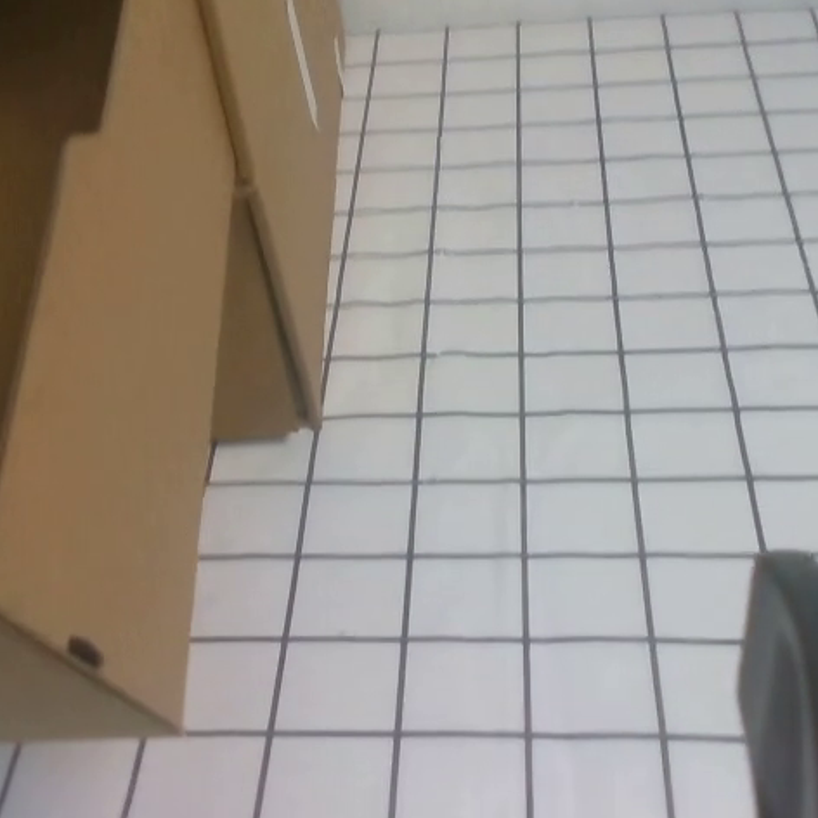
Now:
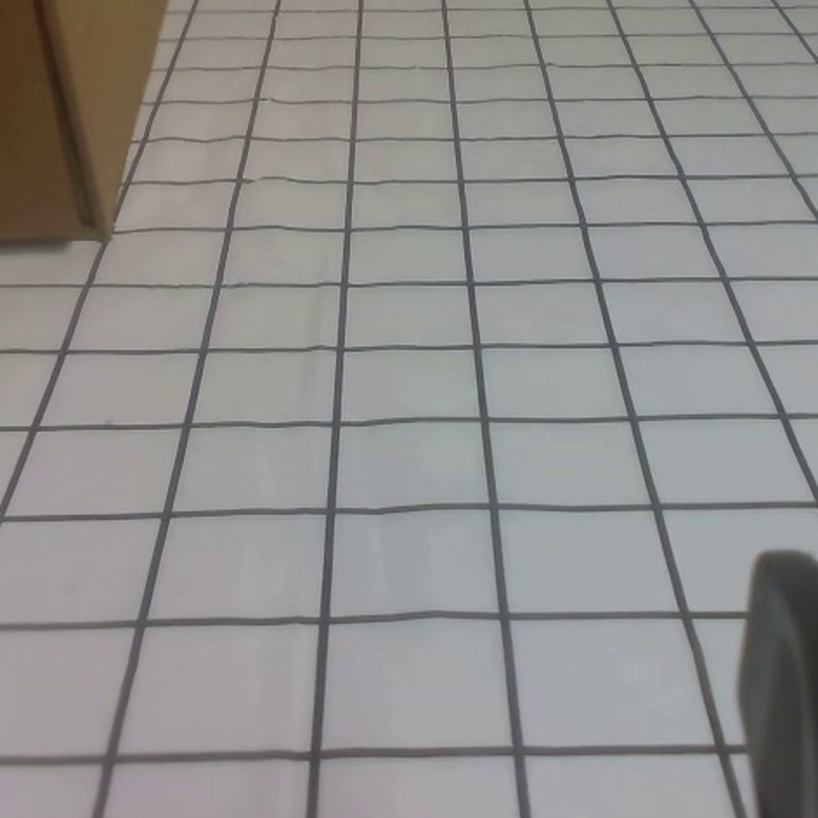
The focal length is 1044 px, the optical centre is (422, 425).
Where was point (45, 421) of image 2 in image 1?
[293, 632]
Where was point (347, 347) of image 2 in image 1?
[529, 554]
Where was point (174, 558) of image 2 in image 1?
[407, 780]
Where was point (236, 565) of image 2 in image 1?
[456, 788]
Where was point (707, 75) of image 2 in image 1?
out of view
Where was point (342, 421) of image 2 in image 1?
[530, 639]
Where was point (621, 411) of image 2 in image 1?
hidden
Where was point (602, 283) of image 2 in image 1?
[752, 481]
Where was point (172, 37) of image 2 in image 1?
[348, 167]
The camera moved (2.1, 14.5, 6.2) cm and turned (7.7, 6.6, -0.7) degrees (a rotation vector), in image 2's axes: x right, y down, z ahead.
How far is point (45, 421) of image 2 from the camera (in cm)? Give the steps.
Match in image 1: (293, 632)
Lens distortion: small
Without the rotation = (293, 632) rotated by (-7.7, -6.6, 0.7) degrees = (158, 787)
Shift in y = 787 - 421 = 366 px
Pixels from centre = 787 - 425 = 362 px
Depth = (focal length * move down - pixels from centre * move ahead) / shift = (1044 * 14.5 - 362 * 6.2) / 366 = (15138 - 2244.4) / 366 = 12893.6 / 366 = 35.2 cm
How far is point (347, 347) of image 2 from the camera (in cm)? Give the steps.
Match in image 1: (529, 554)
Lens distortion: small
Without the rotation = (529, 554) rotated by (-7.7, -6.6, 0.7) degrees = (407, 699)
Shift in y = 699 - 347 = 352 px
Pixels from centre = 699 - 425 = 274 px
Depth = (focal length * move down - pixels from centre * move ahead) / shift = (1044 * 14.5 - 274 * 6.2) / 352 = (15138 - 1698.8) / 352 = 13439.2 / 352 = 38.2 cm
